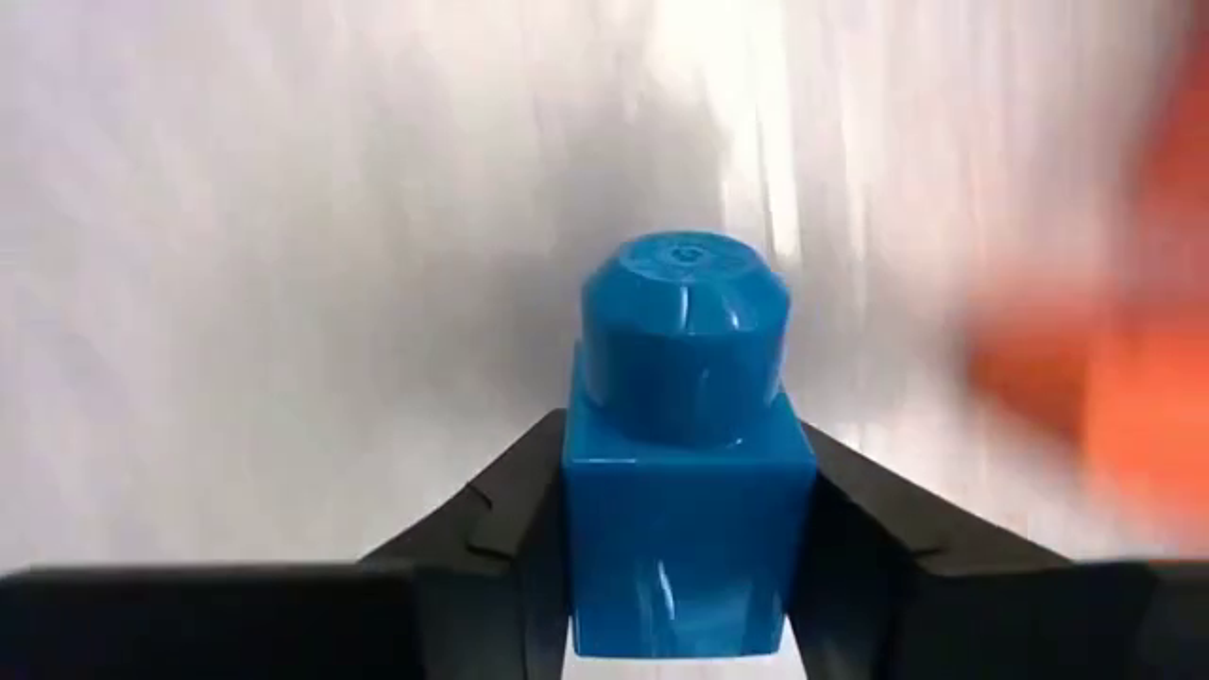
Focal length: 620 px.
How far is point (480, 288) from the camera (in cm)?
12.0
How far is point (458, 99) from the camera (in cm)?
11.3
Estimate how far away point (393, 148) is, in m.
0.12
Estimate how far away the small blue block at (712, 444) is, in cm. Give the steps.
Real span: about 3.0 cm
Edge pixels: (563, 444), (807, 444)
Span in pixels = 807 - 563 = 244 px
Depth = focal length * real span / span in pixels = 620 * 3.0 / 244 = 7.6 cm
